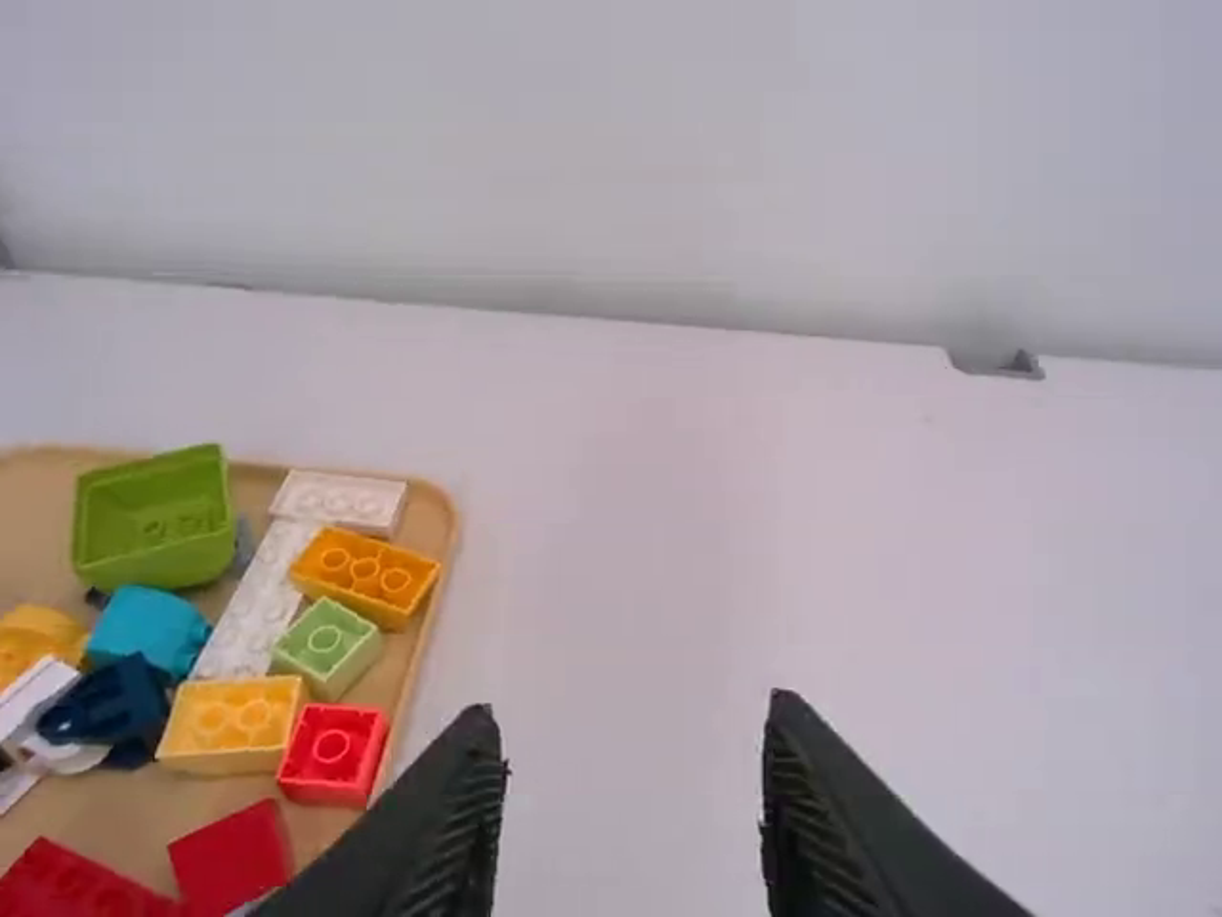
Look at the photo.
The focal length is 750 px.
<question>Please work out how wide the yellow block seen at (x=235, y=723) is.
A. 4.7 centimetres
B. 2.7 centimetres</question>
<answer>A</answer>
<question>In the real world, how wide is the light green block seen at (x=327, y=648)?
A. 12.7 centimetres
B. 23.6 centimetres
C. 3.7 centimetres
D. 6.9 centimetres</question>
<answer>C</answer>
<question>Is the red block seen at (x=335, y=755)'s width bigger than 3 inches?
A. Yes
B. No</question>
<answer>B</answer>
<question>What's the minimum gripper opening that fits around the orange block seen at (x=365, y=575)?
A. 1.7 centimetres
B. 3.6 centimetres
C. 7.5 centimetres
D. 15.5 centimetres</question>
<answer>B</answer>
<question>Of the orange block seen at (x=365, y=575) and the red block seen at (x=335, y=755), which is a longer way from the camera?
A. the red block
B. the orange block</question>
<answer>B</answer>
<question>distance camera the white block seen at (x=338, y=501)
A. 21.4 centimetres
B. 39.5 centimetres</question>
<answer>B</answer>
